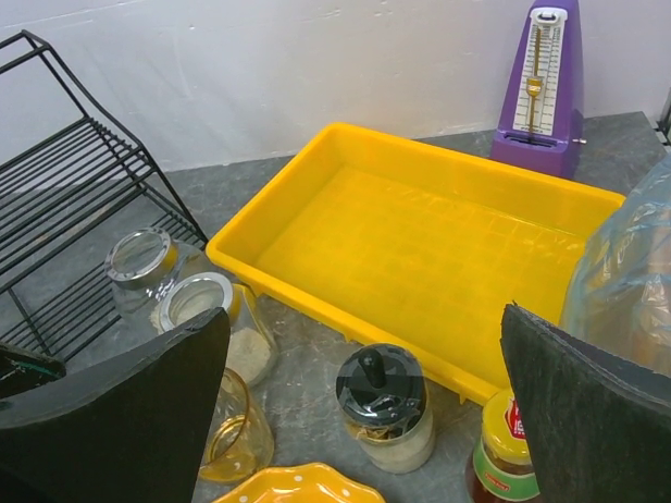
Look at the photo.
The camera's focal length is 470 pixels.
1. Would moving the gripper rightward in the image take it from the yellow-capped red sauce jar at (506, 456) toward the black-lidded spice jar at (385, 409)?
No
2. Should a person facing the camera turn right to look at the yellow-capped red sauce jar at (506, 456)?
No
